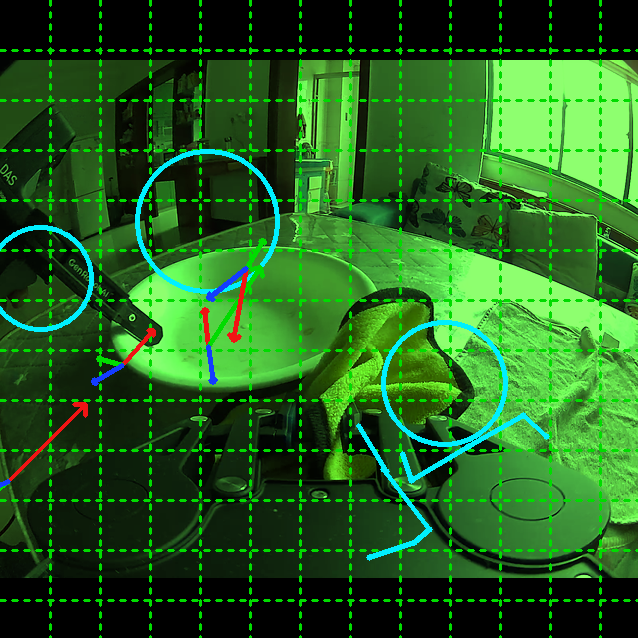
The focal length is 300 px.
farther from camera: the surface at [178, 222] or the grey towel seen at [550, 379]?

Looks like the surface at [178, 222].

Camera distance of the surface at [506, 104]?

Roughly 60.3 inches.

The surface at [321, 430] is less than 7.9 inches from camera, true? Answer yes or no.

Yes

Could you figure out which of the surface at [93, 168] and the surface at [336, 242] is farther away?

I think the surface at [93, 168].

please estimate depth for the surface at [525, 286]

Looks like 15.3 inches.

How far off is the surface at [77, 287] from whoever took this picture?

Close to 5.0 inches.

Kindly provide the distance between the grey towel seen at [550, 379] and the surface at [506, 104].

Roughly 102.0 inches.

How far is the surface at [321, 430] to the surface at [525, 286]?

Roughly 17.5 inches.

